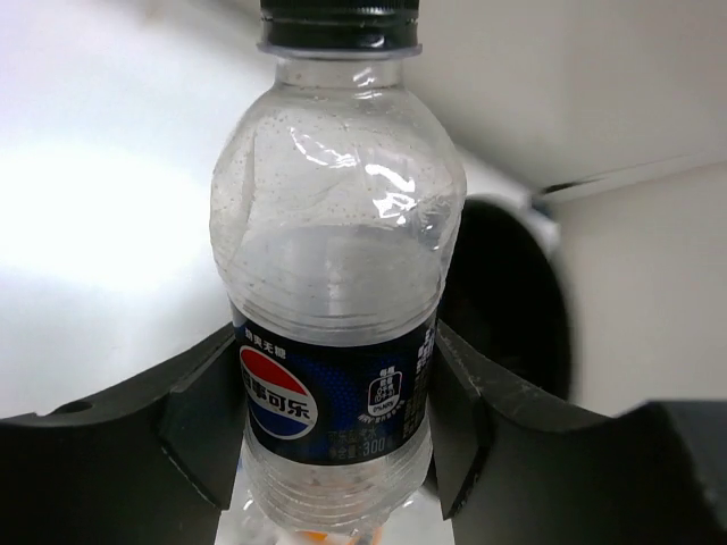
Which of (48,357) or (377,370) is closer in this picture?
(377,370)

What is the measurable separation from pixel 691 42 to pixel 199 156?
1.908 feet

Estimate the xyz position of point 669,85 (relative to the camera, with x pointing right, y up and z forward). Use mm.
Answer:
(423, 257, 593)

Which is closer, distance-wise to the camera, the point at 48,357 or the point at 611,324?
the point at 48,357

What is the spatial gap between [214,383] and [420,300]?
0.168 feet

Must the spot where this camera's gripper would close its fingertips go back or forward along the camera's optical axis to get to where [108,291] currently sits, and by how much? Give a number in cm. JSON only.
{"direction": "forward", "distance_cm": 27.1}

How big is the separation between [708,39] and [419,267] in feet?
2.08

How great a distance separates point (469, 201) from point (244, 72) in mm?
346

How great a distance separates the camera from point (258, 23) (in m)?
0.53

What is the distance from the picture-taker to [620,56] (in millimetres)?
546

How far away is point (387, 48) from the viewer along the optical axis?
8.4cm

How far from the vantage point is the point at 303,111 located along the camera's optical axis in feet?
0.30

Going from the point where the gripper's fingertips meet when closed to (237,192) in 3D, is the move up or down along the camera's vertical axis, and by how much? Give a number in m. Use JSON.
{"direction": "up", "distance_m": 0.035}

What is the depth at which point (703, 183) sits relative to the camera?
2.591 feet

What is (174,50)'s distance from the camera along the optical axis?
0.48 meters

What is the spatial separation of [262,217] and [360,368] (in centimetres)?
3.9

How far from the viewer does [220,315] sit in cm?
48.5

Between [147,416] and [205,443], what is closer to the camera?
[147,416]

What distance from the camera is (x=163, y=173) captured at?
46.1cm

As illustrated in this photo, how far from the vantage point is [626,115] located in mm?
668

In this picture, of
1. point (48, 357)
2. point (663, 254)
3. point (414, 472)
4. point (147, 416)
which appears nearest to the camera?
point (147, 416)

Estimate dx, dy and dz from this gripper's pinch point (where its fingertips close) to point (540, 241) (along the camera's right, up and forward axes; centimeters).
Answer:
(16.9, 4.8, 24.3)

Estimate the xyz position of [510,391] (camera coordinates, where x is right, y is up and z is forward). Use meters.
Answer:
(0.030, -0.022, 0.085)

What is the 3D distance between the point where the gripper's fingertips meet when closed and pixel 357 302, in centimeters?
5.9

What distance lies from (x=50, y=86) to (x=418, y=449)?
464mm

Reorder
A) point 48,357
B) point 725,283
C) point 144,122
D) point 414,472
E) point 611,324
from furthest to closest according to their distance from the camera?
point 611,324 → point 725,283 → point 144,122 → point 48,357 → point 414,472

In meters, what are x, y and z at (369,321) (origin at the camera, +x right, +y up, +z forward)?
(0.003, -0.009, 0.094)
